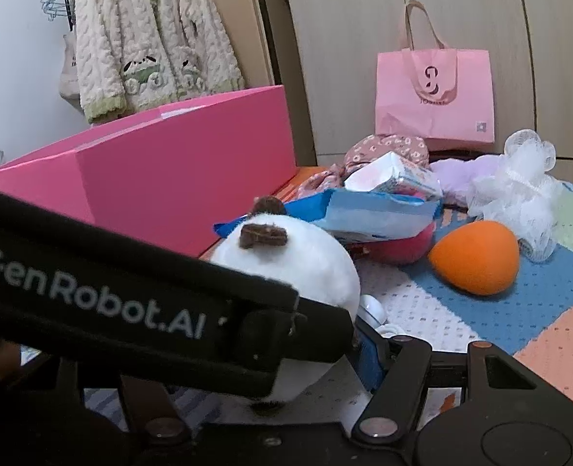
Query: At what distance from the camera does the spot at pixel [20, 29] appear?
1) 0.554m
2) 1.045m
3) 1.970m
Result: 2
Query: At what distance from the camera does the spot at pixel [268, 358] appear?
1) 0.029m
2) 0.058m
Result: 2
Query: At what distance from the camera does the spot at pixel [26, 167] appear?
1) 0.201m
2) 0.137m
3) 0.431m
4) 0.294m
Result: 1
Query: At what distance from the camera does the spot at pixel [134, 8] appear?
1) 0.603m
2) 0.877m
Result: 2
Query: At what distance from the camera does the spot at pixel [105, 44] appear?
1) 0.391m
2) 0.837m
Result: 2
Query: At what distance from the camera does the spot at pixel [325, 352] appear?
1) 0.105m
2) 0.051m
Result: 1
